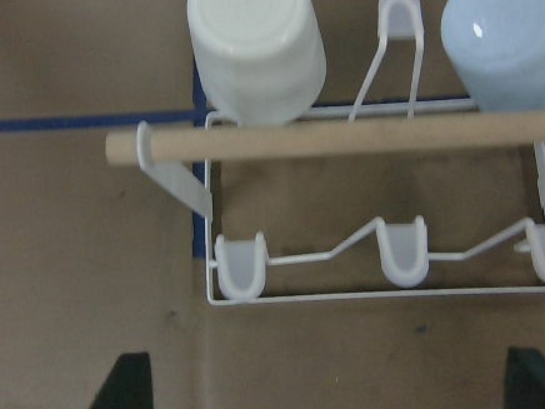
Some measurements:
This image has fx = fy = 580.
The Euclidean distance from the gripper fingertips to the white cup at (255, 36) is 6.0 in.
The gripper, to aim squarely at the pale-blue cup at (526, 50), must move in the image up.
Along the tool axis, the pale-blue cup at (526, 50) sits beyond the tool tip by 4.4 in.
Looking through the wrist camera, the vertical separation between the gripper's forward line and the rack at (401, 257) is 0.3 in up.
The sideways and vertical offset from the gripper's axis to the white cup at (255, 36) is 1.0 in left and 3.9 in up.
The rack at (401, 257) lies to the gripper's right.
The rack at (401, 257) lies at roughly 9.3 in from the camera.
